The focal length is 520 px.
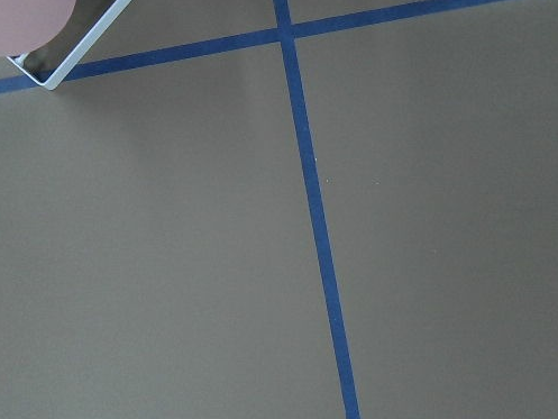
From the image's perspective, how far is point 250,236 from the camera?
0.370 m

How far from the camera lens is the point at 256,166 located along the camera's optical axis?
370 mm

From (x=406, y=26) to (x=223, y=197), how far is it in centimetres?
17.4

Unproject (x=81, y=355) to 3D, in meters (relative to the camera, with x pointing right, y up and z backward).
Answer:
(-0.142, -0.105, -0.367)

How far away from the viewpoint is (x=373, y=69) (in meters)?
0.372

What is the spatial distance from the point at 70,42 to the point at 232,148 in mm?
134

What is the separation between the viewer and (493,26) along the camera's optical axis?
37.4 centimetres

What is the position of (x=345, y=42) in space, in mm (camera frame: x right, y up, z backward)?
(46, 116, -371)

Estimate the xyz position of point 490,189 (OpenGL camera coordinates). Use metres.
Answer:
(0.149, 0.014, -0.374)

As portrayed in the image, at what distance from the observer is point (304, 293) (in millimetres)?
371

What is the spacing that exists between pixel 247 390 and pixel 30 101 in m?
0.256

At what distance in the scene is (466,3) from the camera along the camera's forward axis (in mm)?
373

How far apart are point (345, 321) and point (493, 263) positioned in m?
0.113

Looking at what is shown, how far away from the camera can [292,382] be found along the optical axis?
37.1cm

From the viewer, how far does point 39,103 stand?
1.203ft

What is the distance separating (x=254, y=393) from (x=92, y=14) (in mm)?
290

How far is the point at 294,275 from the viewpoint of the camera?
0.371 meters

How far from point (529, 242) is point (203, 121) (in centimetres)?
24.5
